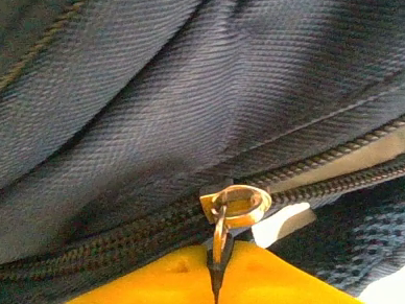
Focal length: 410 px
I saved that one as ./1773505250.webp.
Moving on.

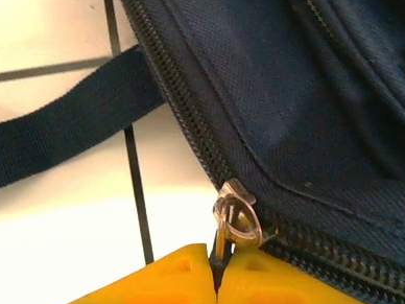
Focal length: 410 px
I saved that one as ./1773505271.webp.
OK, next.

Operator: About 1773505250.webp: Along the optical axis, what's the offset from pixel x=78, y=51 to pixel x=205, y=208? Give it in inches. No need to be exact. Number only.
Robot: 1
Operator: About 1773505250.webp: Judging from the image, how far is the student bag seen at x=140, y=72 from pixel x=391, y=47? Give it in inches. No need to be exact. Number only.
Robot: 2
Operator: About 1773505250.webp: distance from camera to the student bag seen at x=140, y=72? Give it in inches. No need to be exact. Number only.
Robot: 3
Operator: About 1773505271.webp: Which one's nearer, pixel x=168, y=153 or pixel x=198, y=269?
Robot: pixel x=198, y=269
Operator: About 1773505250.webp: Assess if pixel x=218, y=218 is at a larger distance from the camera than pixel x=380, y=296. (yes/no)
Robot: No.
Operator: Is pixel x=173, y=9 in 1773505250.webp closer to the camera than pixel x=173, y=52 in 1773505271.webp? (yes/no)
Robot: Yes.
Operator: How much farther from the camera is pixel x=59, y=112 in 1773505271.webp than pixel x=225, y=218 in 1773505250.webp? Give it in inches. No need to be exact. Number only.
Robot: 3
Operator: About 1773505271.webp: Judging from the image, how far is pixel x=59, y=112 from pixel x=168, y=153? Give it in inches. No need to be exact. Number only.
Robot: 2
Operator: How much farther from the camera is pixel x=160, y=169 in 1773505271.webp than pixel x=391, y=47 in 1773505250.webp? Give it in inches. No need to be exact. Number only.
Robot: 4
